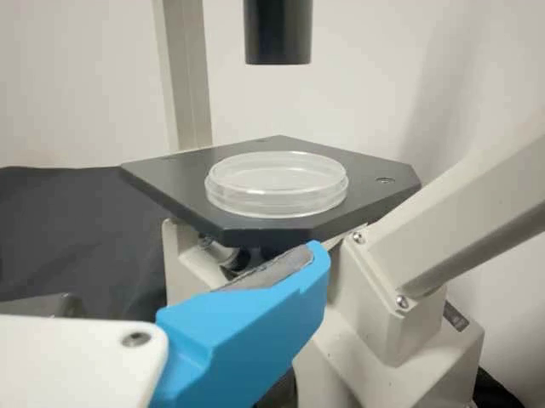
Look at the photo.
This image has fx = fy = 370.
Depth order question: does the surface at (227, 254) come after the surface at (196, 136) going away from the camera?
a) No b) Yes
Answer:
a) No
I want to know how far the surface at (517, 202) is from the surface at (227, 254).
a) 4.0 inches b) 2.3 inches c) 12.2 inches d) 7.0 inches
Answer:
d) 7.0 inches
Along the viewing direction, how far away is the surface at (303, 371)?
a) 9.0 inches b) 16.8 inches
Answer:
a) 9.0 inches
The surface at (423, 212) from the surface at (219, 225), distance?
a) 4.0 inches b) 2.1 inches c) 1.1 inches d) 7.6 inches
Answer:
a) 4.0 inches
Let me know the depth of the surface at (423, 212).
a) 3.7 inches b) 2.0 inches c) 6.8 inches
Answer:
c) 6.8 inches
How distant is the surface at (366, 288) from the surface at (196, 136)?
a) 21.0 inches b) 9.6 inches
Answer:
b) 9.6 inches
